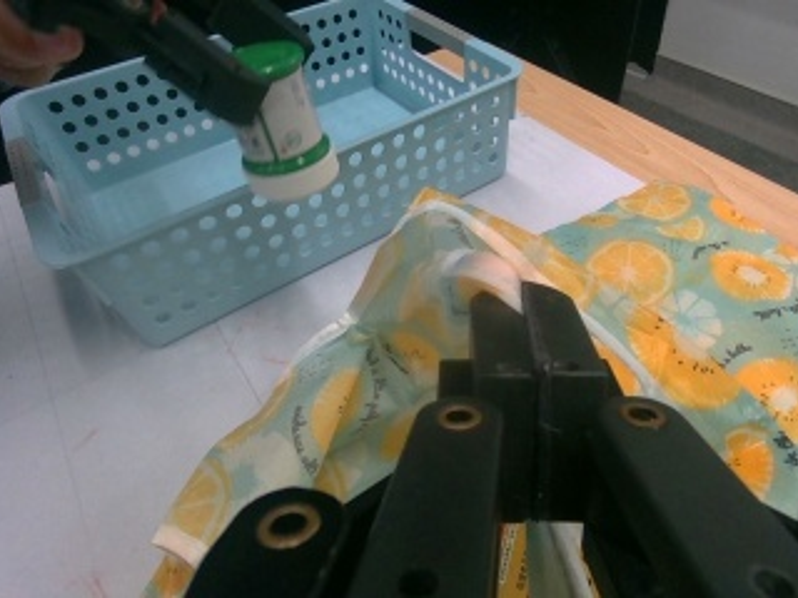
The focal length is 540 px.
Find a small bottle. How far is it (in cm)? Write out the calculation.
Pixel: (290, 165)
Edges: (259, 43), (298, 197)
Size in pixels = √((298 − 259)² + (197 − 43)²) = 159 px
Real size ≈ 6.5 cm
Distance = focal length × real size / size in pixels = 540 × 6.5 / 159 = 22.1 cm
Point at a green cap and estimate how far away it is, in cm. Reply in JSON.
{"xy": [273, 58], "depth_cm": 21.1}
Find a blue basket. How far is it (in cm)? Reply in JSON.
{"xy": [225, 240], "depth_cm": 29.5}
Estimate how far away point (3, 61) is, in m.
0.202
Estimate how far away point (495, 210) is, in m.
0.384
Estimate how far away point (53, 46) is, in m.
0.191
